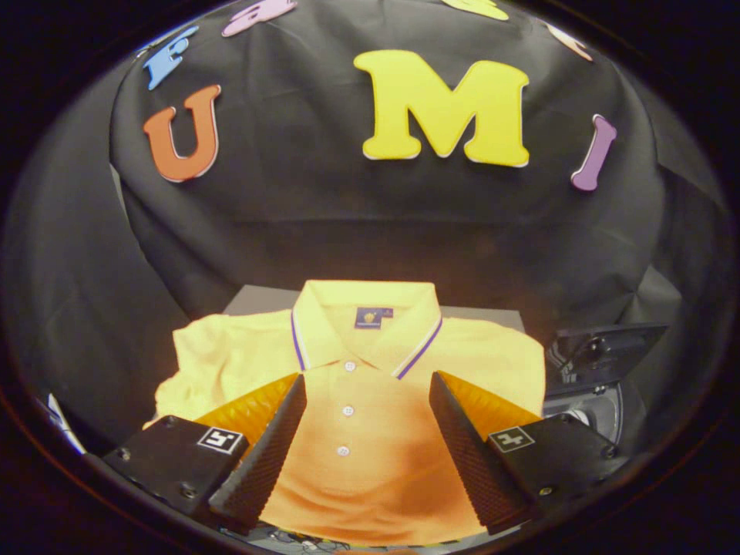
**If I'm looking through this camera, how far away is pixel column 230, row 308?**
32.4 cm

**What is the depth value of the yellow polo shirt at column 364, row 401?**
19.1 cm

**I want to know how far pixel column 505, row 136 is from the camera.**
39.1 cm

